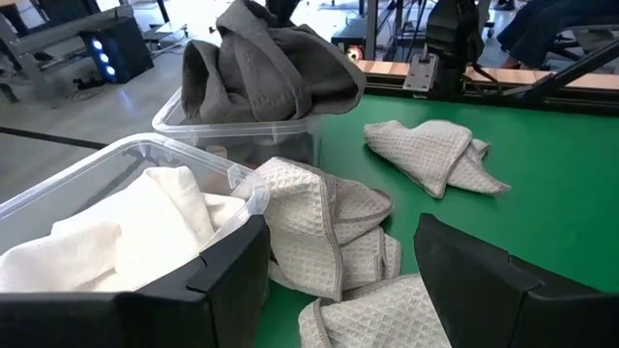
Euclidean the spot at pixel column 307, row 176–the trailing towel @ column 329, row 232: 5.0 centimeters
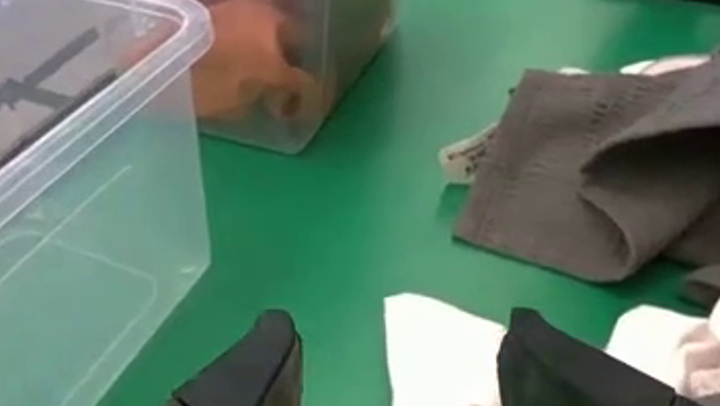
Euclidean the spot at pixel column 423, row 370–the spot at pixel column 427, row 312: 3.5 centimeters
